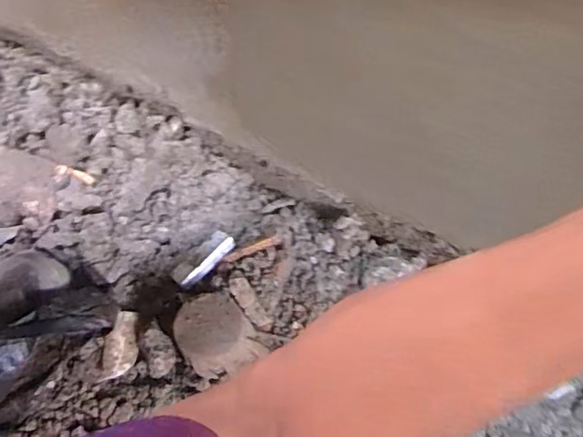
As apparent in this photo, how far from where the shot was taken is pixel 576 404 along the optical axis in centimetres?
59.3

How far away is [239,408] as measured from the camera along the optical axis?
224mm

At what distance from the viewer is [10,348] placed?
22.13 inches

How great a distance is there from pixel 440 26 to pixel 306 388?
23.2 cm

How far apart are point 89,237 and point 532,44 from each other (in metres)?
0.535

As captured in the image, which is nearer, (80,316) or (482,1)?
(482,1)

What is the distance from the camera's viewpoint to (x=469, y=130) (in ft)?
1.299

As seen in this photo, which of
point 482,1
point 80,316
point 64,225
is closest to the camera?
point 482,1

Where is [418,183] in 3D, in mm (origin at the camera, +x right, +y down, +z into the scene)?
(116, -30, 495)

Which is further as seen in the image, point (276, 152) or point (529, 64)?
point (276, 152)

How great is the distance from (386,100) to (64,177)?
441mm

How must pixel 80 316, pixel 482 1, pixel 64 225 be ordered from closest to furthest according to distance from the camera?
pixel 482 1 → pixel 80 316 → pixel 64 225

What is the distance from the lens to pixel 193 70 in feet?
1.797

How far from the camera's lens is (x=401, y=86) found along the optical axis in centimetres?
40.6

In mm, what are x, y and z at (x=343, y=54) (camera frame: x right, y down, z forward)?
(38, -115, 409)

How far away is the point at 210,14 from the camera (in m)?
0.453

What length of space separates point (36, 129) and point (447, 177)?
1.726 feet

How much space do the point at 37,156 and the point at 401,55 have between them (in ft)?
1.683

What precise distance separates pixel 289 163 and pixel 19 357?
1.154ft

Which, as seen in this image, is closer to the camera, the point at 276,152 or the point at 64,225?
the point at 276,152

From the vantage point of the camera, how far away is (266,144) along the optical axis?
1.919 feet

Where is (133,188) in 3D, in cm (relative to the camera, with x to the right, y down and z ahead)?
(-19.7, -3.4, 69.6)

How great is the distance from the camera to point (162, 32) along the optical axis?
0.514m
